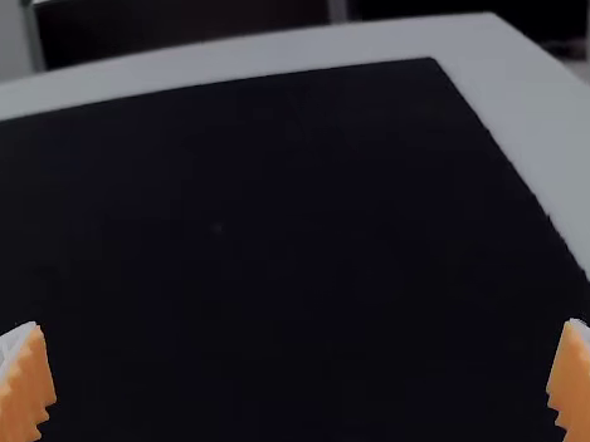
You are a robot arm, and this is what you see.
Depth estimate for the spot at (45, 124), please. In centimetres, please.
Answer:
The depth is 81.6 cm.
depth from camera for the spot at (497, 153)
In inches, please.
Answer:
Roughly 23.9 in.
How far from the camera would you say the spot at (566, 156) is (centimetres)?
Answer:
That's 60.7 cm.
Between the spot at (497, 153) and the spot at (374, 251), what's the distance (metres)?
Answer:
0.191 m
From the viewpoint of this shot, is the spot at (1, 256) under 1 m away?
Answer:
yes
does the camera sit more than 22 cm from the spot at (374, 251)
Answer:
yes
